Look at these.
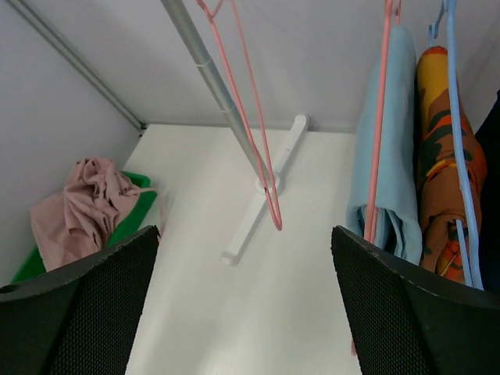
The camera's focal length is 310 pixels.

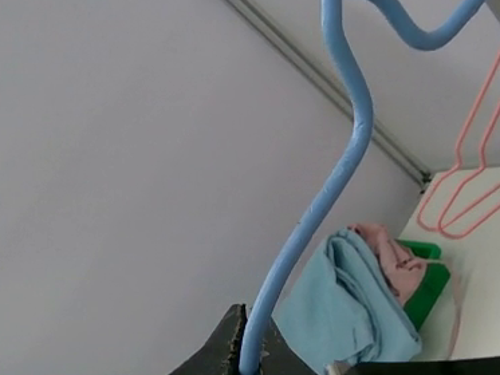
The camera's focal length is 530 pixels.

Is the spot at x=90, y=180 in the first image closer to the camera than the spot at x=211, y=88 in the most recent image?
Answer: Yes.
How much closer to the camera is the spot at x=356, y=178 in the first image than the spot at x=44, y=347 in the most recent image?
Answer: 0.556m.
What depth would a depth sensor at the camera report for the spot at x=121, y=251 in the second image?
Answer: Approximately 0.890m.
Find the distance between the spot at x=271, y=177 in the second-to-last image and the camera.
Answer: Approximately 0.620m.
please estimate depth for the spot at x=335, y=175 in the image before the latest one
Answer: Approximately 0.613m.
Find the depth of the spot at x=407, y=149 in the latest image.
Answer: Approximately 1.096m.
